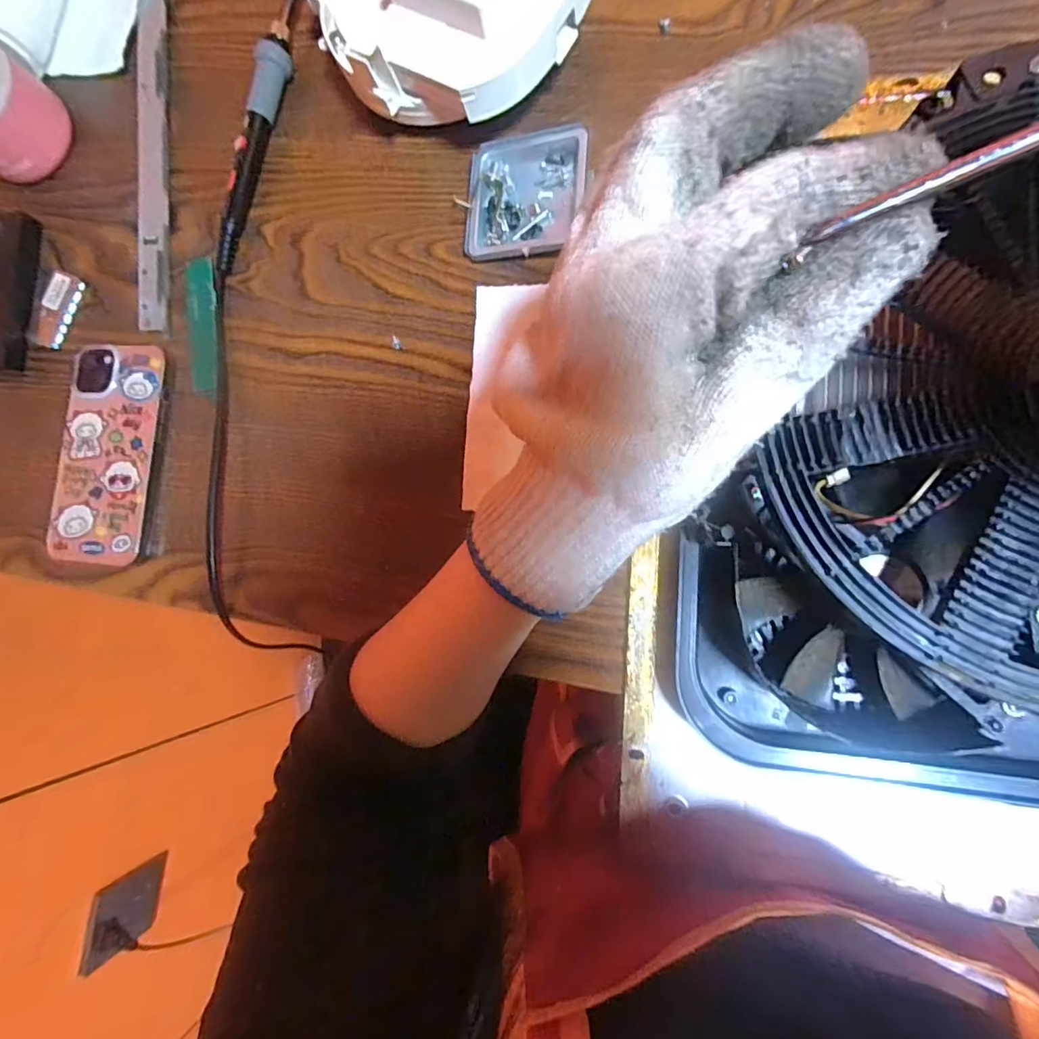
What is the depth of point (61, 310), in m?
0.36
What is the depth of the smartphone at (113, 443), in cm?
34.6
